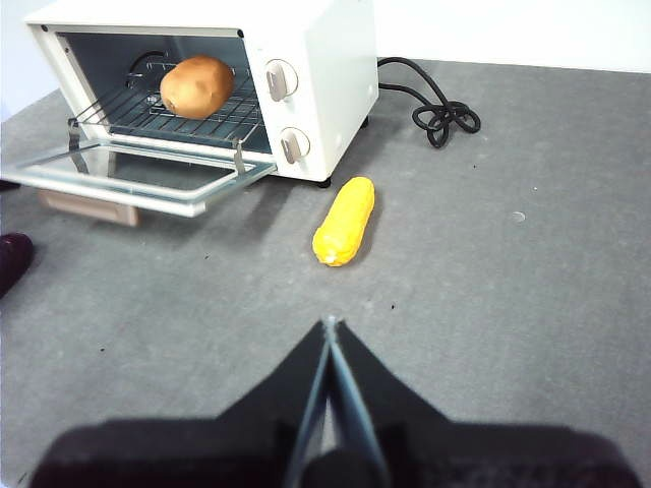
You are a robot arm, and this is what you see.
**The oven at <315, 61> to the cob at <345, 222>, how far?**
Roughly 0.160 m.

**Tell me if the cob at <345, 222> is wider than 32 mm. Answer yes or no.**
Yes.

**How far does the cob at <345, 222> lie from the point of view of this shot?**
Roughly 0.465 m.

